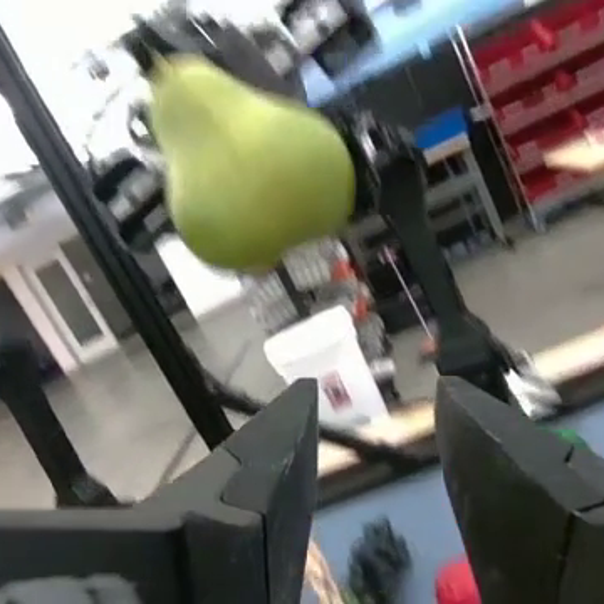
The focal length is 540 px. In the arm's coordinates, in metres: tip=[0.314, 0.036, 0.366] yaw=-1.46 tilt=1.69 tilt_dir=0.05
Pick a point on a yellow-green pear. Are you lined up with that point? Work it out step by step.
Yellow-green pear: at (250, 160)
Spot straight below the gripper: below the picture
Error right in the picture ≈ -0.010 m
Error up in the picture ≈ 0.109 m
Picture right, in the arm's axes = (cos(yaw), sin(yaw)) = (cos(-1.46), sin(-1.46)) = (0.111, -0.994)
Picture up, in the arm's axes = (-sin(yaw), cos(yaw)) = (0.994, 0.111)
Move = error right × picture right + error up × picture up = -0.010 × (0.111, -0.994) + 0.109 × (0.994, 0.111) = (0.107, 0.022) m
New position = tip + move = (0.314, 0.036) + (0.107, 0.022) = (0.421, 0.058) m
Distance to move = √(0.107² + 0.022²) = 0.109 m
Lined up (within 0.02 m)? 0.109 ≥ 0.02, so no
